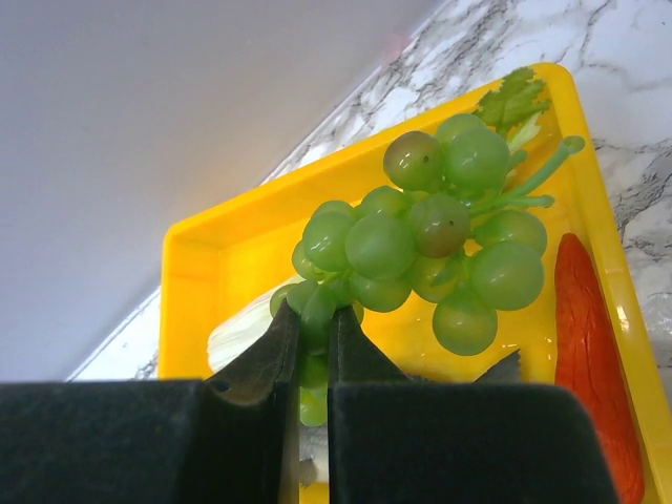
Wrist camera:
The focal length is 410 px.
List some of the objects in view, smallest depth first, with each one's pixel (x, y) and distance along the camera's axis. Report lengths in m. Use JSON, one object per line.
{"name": "red carrot", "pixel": [588, 359], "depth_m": 0.217}
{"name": "white vegetable", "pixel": [238, 332], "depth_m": 0.349}
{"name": "yellow plastic tray", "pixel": [218, 259], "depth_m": 0.446}

